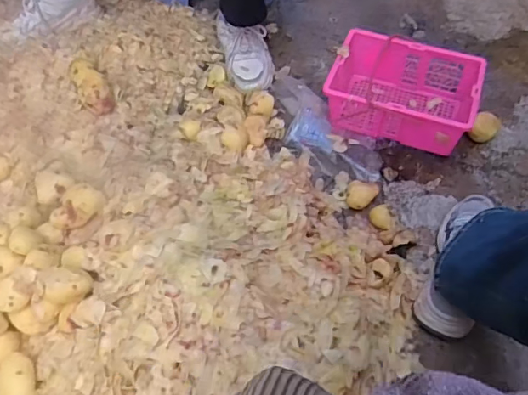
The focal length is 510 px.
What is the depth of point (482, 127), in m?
0.983
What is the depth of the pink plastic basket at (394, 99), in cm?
101.4
